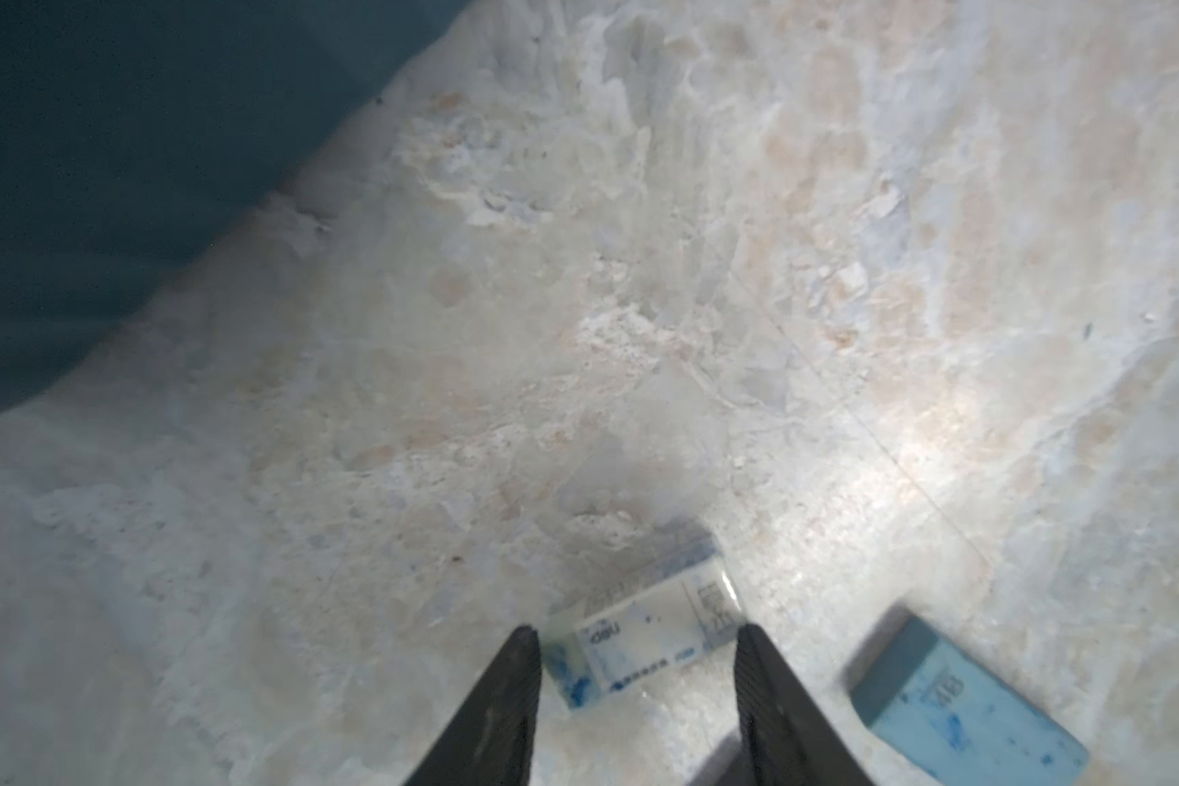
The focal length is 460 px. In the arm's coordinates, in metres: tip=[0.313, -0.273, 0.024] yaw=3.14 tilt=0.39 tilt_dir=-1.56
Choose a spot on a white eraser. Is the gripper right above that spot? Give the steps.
White eraser: pixel (653, 625)
Where the gripper would land: (640, 641)
Gap right in the picture ≈ 0.003 m
Gap up in the picture ≈ 0.004 m
Picture right, in the arm's axes = (cos(yaw), sin(yaw)) = (cos(3.14), sin(3.14)) = (-1.000, 0.002)
Picture up, in the arm's axes = (-sin(yaw), cos(yaw)) = (-0.002, -1.000)
Move = gap right · picture right + gap up · picture up = 0.003 · (-1.000, 0.002) + 0.004 · (-0.002, -1.000) = (-0.003, -0.004) m
New position = tip + move = (0.313, -0.273) + (-0.003, -0.004) = (0.310, -0.277) m
Distance to move = √((-0.003)² + (-0.004)²) = 0.005 m
Lined up (within 0.02 m)? 0.005 < 0.02, so yes
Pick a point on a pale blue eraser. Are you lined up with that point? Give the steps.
Pale blue eraser: pixel (967, 704)
Where the gripper would land: (640, 641)
Gap right in the picture ≈ 0.071 m
Gap up in the picture ≈ -0.016 m
Picture right, in the arm's axes = (cos(yaw), sin(yaw)) = (cos(3.14), sin(3.14)) = (-1.000, 0.002)
Picture up, in the arm's axes = (-sin(yaw), cos(yaw)) = (-0.002, -1.000)
Move = gap right · picture right + gap up · picture up = 0.071 · (-1.000, 0.002) + (-0.016) · (-0.002, -1.000) = (-0.071, 0.016) m
New position = tip + move = (0.313, -0.273) + (-0.071, 0.016) = (0.242, -0.257) m
Distance to move = √((-0.071)² + 0.016²) = 0.073 m
Lined up (within 0.02 m)? 0.073 ≥ 0.02, so no
